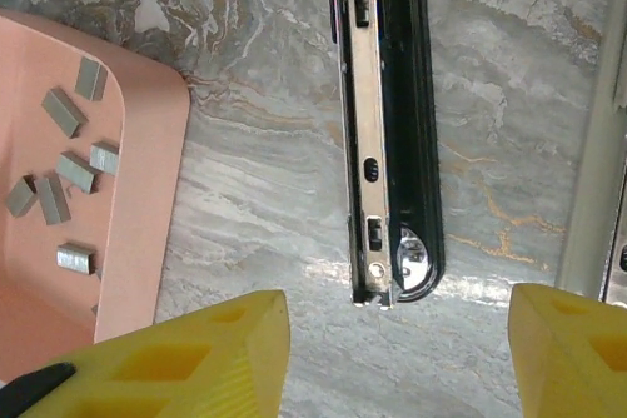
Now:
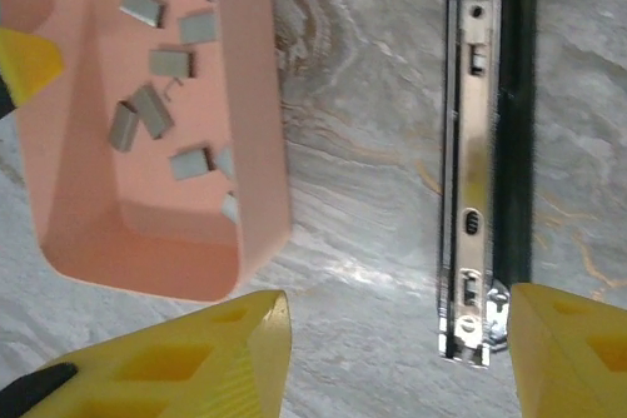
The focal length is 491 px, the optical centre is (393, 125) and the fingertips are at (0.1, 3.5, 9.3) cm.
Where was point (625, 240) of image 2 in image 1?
[522, 179]
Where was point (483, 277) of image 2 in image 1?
[385, 221]
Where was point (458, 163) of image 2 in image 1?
[354, 114]
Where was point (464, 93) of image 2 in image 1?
[354, 46]
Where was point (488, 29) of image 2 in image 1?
out of view
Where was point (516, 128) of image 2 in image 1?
[411, 78]
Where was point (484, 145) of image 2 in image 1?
[375, 94]
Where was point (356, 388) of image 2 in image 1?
[292, 355]
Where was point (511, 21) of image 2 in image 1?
out of view
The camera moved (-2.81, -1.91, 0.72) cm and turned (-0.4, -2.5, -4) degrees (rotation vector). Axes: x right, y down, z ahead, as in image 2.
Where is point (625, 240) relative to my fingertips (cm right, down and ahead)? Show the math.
In image 1: (522, 179)
Lens distortion: small
With the camera's turn undone = (522, 179) rotated by (0.4, 2.5, 4) degrees = (541, 186)
Parallax in x = 541 - 625 = -84 px
Pixels from centre = 541 - 393 = 148 px
Depth = (focal length * move right - pixels from centre * move ahead) / parallax = (491 * (-2.81) - 148 * 0.72) / (-84) = (-1379.71 - 106.56) / (-84) = -1486.27 / (-84) = 17.7 cm
Right of the camera = (x - centre x) * depth / focal length = (625 - 393) * 17.7 / 491 = 8.4 cm
Down from the camera = (y - centre y) * depth / focal length = (240 - 125) * 17.7 / 491 = 4.1 cm
From the fingertips = (right, down, depth) - fingertips = (8.4, 4.1, 17.7) - (0.1, 3.5, 9.3) = (8.3, 0.6, 8.4) cm
Between the fingers? no
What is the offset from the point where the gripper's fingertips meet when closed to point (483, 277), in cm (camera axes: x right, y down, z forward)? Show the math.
In image 1: (385, 221)
Lens distortion: small
With the camera's turn undone = (385, 221) rotated by (0.4, 2.5, 4) degrees = (400, 217)
Parallax in x = 400 - 483 = -83 px
Pixels from centre = 400 - 393 = 7 px
Depth = (focal length * move right - pixels from centre * move ahead) / parallax = (491 * (-2.81) - 7 * 0.72) / (-83) = (-1379.71 - 5.04) / (-83) = -1384.75 / (-83) = 16.7 cm
Right of the camera = (x - centre x) * depth / focal length = (483 - 393) * 16.7 / 491 = 3.1 cm
Down from the camera = (y - centre y) * depth / focal length = (277 - 125) * 16.7 / 491 = 5.2 cm
From the fingertips = (right, down, depth) - fingertips = (3.1, 5.2, 16.7) - (0.1, 3.5, 9.3) = (3.0, 1.7, 7.4) cm
Between the fingers? no
